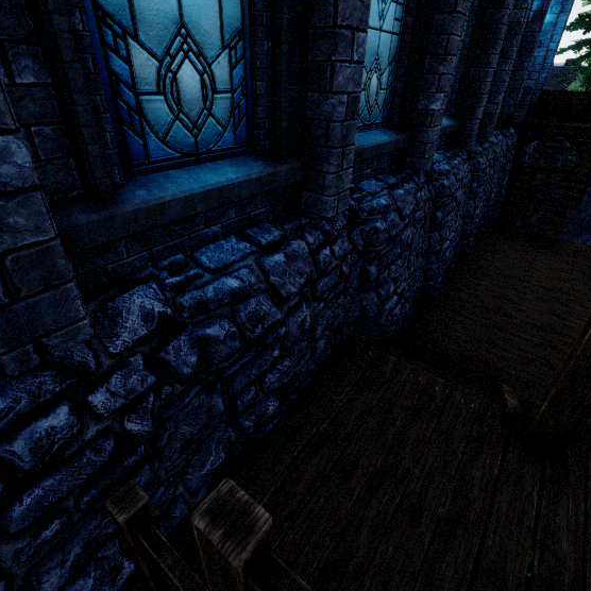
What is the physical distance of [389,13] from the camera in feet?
13.6

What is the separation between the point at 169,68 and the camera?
2.29 metres

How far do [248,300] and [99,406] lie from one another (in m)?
1.34

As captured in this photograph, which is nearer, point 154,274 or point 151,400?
point 151,400

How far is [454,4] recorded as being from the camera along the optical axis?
4.57 metres

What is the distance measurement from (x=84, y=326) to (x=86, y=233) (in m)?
0.56

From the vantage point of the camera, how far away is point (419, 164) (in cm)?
575

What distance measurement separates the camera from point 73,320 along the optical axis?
6.22ft

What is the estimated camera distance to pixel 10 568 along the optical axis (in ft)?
5.92

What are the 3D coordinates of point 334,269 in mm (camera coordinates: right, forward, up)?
(467, 4040, 319)

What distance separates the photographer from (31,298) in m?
1.69

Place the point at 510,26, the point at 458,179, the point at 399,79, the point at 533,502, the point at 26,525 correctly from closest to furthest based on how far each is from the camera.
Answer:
the point at 26,525 → the point at 533,502 → the point at 399,79 → the point at 458,179 → the point at 510,26

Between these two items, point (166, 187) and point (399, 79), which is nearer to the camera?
point (166, 187)

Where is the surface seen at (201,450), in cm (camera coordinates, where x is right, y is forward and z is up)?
(-77, 286, -127)

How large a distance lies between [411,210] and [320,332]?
2825 millimetres

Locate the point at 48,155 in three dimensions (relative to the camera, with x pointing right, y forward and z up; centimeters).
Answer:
(-138, 188, 78)

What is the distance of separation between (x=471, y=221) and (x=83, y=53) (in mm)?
9827

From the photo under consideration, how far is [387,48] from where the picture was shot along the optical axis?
14.4 ft

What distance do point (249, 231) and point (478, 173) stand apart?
7.98 metres

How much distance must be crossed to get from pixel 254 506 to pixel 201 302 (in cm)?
201

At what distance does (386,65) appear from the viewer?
4524 mm

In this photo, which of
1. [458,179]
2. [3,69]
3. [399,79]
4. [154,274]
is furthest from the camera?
[458,179]

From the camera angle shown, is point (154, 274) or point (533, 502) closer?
point (154, 274)
